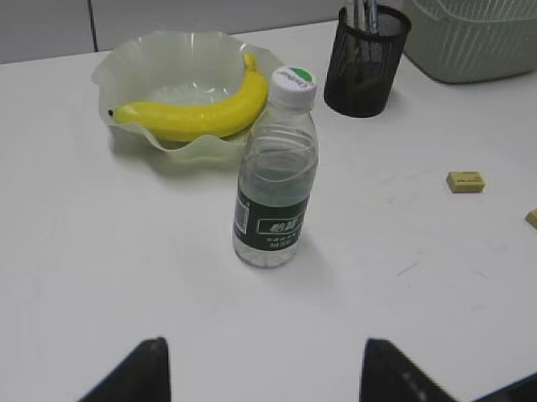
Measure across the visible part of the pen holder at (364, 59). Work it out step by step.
Real size ~ 7.5 cm
Edge pixels: (331, 54), (397, 67)
Size in the image = sqrt((397 - 331)**2 + (67 - 54)**2) = 67 px
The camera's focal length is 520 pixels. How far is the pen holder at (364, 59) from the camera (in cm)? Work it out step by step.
Depth = focal length * real size / size in the image = 520 * 7.5 / 67 = 58.2 cm
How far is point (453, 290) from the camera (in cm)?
45.1
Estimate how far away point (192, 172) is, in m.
0.528
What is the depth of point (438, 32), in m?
0.649
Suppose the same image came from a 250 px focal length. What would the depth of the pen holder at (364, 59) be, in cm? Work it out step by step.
Depth = focal length * real size / size in the image = 250 * 7.5 / 67 = 28.0 cm
